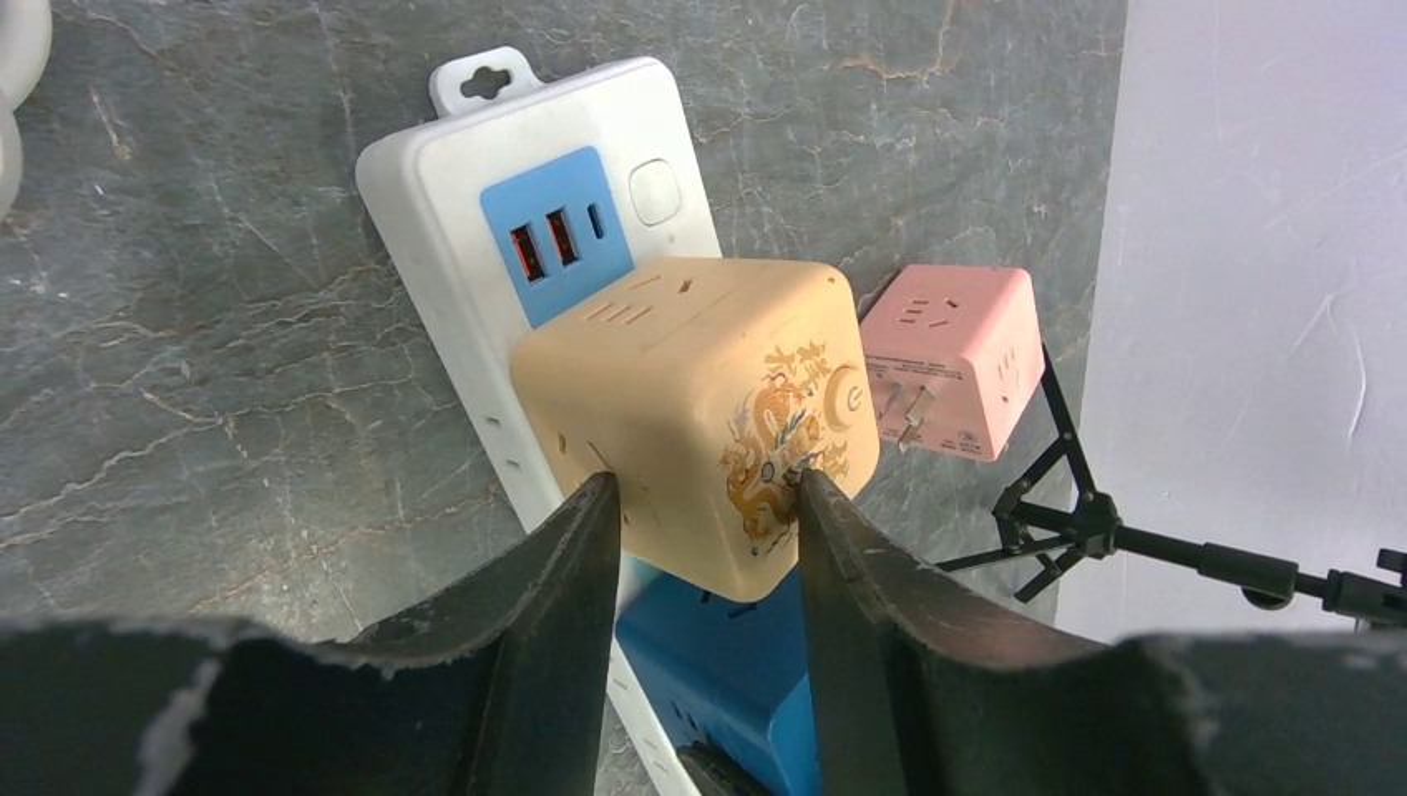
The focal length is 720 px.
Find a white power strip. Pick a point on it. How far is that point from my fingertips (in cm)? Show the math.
Where the fingertips would meet: at (705, 490), depth ≈ 14.9 cm
White power strip: at (535, 191), depth ≈ 15.7 cm
Ahead = object depth − fingertip depth = 15.7 − 14.9 = 0.8 cm
Right of the fingertips ≈ -3.8 cm
Down from the fingertips ≈ -6.4 cm
Distance = √(ahead² + right² + down²) = √(0.8² + (-3.8)² + (-6.4)²) = 7.5 cm
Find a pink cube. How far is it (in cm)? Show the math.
Location: (949, 330)
Opposite edges: (952, 266), (952, 451)
Span in the image = 451 − 266 = 185 px
True span ≈ 8.0 cm
Distance from the camera = focal length × true span / span in the image = 720 × 8.0 / 185 = 31.1 cm
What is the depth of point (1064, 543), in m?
0.405
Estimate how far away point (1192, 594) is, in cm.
56.6
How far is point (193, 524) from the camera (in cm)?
14.8
